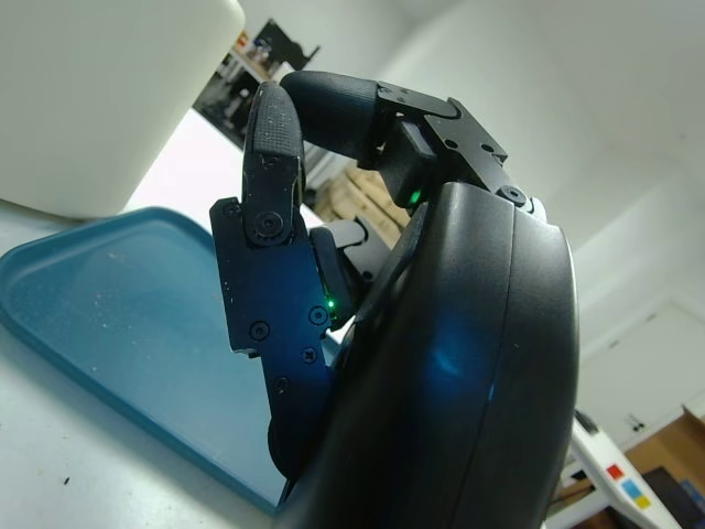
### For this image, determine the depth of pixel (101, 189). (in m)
0.199

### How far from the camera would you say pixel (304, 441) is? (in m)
0.067

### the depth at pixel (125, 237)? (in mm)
228

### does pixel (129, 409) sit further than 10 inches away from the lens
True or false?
False

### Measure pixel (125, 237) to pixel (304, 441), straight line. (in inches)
8.7

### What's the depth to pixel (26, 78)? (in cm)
14.4

